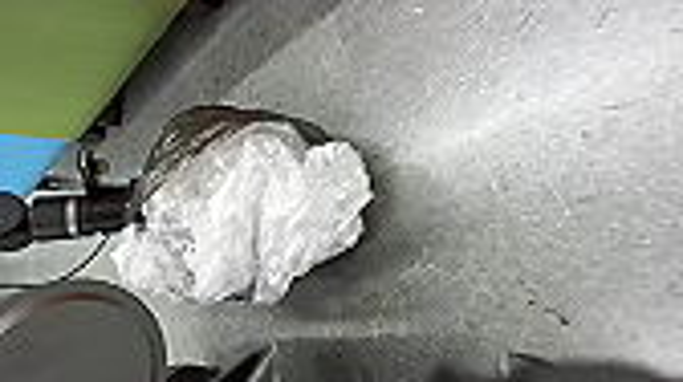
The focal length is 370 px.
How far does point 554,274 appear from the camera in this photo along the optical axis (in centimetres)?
33.7

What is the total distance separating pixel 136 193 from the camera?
1.450 feet

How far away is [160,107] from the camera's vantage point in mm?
847

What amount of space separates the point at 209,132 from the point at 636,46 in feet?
1.363

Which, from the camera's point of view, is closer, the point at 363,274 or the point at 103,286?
the point at 103,286

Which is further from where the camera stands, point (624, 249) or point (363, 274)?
point (363, 274)

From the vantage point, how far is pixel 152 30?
63.2 centimetres

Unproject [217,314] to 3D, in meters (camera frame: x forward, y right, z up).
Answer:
(0.674, -0.226, -0.228)

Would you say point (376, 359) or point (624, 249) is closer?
point (624, 249)

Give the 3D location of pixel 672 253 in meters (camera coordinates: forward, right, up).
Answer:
(0.287, 0.261, -0.050)

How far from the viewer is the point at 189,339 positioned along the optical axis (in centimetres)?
73.2

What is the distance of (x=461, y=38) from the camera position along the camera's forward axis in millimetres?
404

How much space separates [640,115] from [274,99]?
0.467 meters

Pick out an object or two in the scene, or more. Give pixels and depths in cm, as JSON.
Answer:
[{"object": "trash bag", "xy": [254, 209], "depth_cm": 37.6}, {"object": "floor", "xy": [510, 193], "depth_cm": 36.5}]

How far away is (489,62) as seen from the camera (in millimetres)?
384

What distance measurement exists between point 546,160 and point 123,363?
0.444 meters

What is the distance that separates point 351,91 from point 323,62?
0.243 ft

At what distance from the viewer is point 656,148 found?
0.297m
